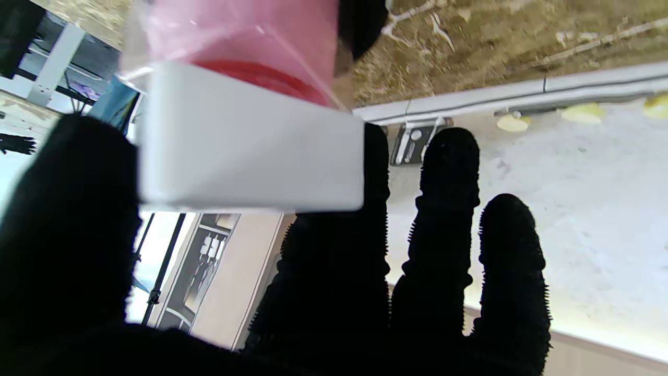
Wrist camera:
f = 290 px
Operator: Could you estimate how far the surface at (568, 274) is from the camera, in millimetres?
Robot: The camera is 308 mm from the surface at (568, 274).
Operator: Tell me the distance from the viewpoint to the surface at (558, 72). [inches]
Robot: Estimated at 16.0 in.
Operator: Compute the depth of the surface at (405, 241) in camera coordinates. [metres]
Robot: About 0.447 m.
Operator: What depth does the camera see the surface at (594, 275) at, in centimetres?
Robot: 29.4 cm or so.
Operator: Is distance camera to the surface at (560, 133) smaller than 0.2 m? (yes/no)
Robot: no
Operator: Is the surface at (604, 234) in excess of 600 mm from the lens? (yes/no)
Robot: no
